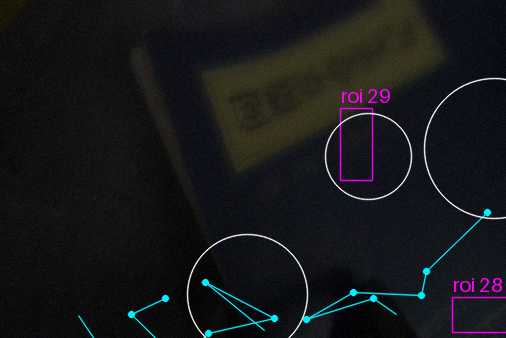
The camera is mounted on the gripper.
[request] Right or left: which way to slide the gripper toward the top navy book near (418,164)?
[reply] right
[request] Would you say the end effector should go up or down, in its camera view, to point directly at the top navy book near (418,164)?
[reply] up
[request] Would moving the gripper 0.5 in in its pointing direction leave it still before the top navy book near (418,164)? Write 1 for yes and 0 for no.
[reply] 1
